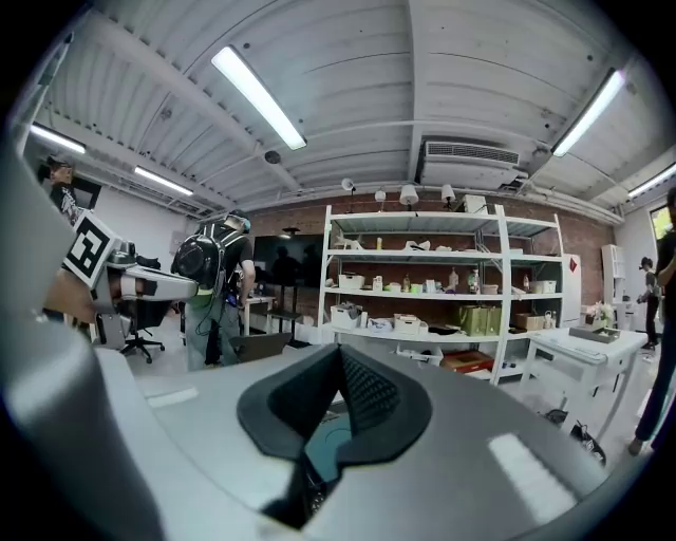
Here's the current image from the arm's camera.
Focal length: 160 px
### For this image, is the camera closer to the surface at (x=339, y=323) or not, when compared with the surface at (x=300, y=277)?
A) Yes B) No
A)

### Which one is closer to the lens, the surface at (x=372, y=171) or the surface at (x=446, y=152), in this image?
A) the surface at (x=446, y=152) B) the surface at (x=372, y=171)
A)

### Could you tell me how far apart the surface at (x=300, y=277) and the surface at (x=372, y=171) really are?
A) 4.2m B) 2.0m
B)

### i need the depth for the surface at (x=430, y=208)
A) 2.1m B) 1.4m C) 3.0m D) 1.0m
A)

### Tell me if the surface at (x=425, y=223) is beyond 4.2m from the camera.
A) Yes B) No
B)

